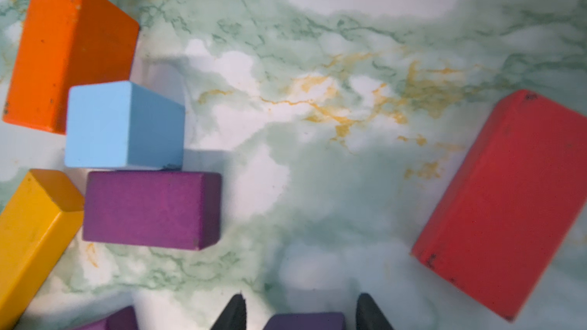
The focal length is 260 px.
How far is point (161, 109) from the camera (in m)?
0.11
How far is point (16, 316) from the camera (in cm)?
13.3
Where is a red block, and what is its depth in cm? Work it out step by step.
Location: (540, 153)
Edges: (459, 288), (568, 109)
Span in the image = sqrt((568 - 459)**2 + (288 - 109)**2) = 210 px
Physical span ~ 6.1 cm
Depth = focal length * physical span / span in the image = 260 * 6.1 / 210 = 7.6 cm
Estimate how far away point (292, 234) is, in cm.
10.9
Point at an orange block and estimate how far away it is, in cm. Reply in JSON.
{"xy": [79, 36], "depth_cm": 10.8}
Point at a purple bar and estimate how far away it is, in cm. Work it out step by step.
Location: (152, 208)
Edges: (84, 206), (220, 212)
Span in the image = sqrt((220 - 84)**2 + (212 - 206)**2) = 136 px
Physical span ~ 6.1 cm
Depth = focal length * physical span / span in the image = 260 * 6.1 / 136 = 11.7 cm
